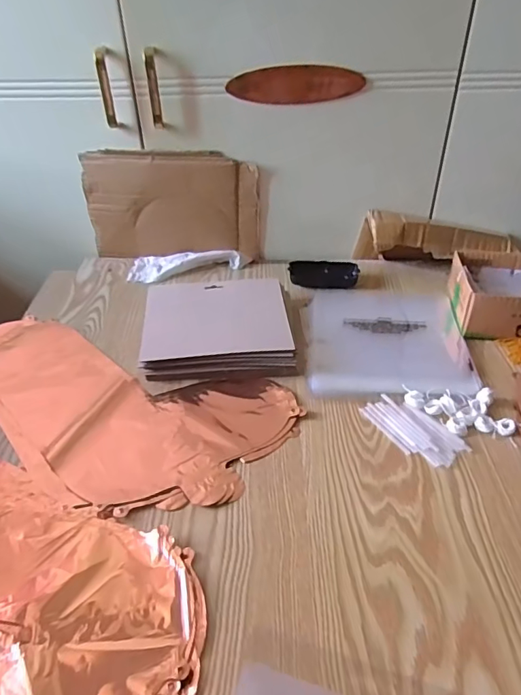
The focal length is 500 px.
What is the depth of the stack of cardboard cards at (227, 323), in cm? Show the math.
Opposite edges: (140, 345), (293, 335)
Real span ≈ 20.9 cm
Span in the image = √((293 - 140)² + (345 - 335)²) = 153 px
Depth = focal length × real span / span in the image = 500 × 20.9 / 153 = 68.3 cm
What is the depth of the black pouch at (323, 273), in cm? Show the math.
Opposite edges: (289, 274), (359, 275)
Real span ≈ 11.4 cm
Span in the image = √((359 - 289)² + (275 - 274)²) = 70 px
Depth = focal length × real span / span in the image = 500 × 11.4 / 70 = 81.4 cm
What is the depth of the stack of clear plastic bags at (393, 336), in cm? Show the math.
Opposite edges: (308, 342), (466, 342)
Real span ≈ 21.7 cm
Span in the image = 466 - 308 = 158 px
Depth = focal length × real span / span in the image = 500 × 21.7 / 158 = 68.7 cm
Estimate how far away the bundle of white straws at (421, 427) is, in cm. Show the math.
Opposite edges: (367, 403), (455, 459)
Real span ≈ 11.6 cm
Span in the image = √((455 - 367)² + (459 - 403)²) = 104 px
Depth = focal length × real span / span in the image = 500 × 11.6 / 104 = 55.8 cm
